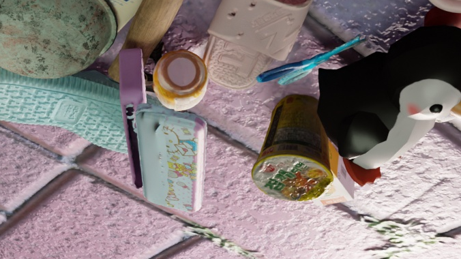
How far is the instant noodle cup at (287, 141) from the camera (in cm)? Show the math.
Edges: (292, 94), (292, 200)
True size parallel to the image plane ≈ 13.3 cm
Size in the image = 200 − 94 = 106 px
Focal length ≈ 630 px
Distance = focal length × true size ÷ size in the image = 630 × 13.3 ÷ 106 = 79.0 cm
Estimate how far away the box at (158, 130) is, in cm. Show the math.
Edges: (140, 49), (160, 205)
True size parallel to the image plane ≈ 17.9 cm
Size in the image = √((160 − 140)² + (205 − 49)²) = 157 px
Distance = focal length × true size ÷ size in the image = 630 × 17.9 ÷ 157 = 71.8 cm
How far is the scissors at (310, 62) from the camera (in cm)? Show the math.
Edges: (257, 81), (365, 39)
True size parallel to the image plane ≈ 13.0 cm
Size in the image = √((365 − 257)² + (81 − 39)²) = 116 px
Distance = focal length × true size ÷ size in the image = 630 × 13.0 ÷ 116 = 70.6 cm
